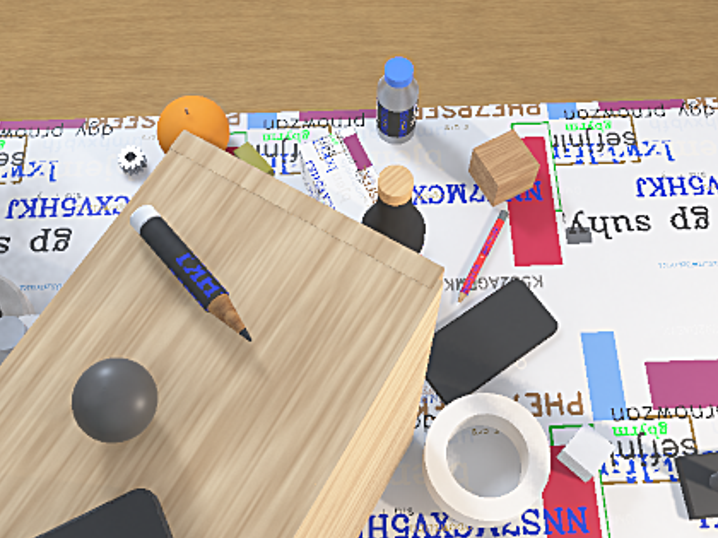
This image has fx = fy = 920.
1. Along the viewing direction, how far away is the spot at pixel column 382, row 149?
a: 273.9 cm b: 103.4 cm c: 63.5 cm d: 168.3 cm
b
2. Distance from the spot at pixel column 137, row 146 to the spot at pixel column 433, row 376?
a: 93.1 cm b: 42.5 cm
b
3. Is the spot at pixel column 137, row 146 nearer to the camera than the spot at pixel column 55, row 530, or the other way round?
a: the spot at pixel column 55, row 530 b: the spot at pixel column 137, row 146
a
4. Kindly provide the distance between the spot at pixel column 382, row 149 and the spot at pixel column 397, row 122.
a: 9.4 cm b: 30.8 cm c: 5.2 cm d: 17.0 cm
c
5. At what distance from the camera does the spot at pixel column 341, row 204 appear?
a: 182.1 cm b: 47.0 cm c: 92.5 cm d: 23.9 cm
c
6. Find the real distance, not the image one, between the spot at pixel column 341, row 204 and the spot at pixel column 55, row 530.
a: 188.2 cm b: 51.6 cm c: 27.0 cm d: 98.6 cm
b
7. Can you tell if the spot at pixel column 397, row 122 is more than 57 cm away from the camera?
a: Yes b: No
a
